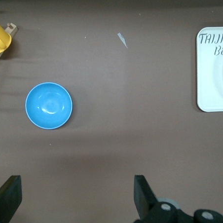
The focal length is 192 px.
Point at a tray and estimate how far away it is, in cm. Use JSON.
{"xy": [219, 70], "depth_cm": 60.5}
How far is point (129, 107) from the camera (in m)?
0.602
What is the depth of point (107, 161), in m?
0.607
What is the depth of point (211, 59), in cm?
60.4
